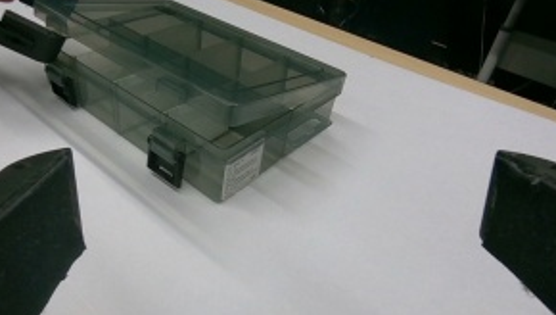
Depth ordering question: the point at x=100, y=287 in front of the point at x=535, y=304 relative to the camera?
A) No
B) Yes
B
Need depth of the point at x=319, y=121 from the camera.
A) 561 mm
B) 275 mm
C) 1144 mm
B
Tell me the distance from the viewpoint to the point at x=503, y=33.
A) 4117 mm
B) 1506 mm
C) 2490 mm
D) 911 mm
B
Relative to the camera, is the point at x=231, y=241 nearer than the point at x=344, y=89?
A) No
B) Yes
B
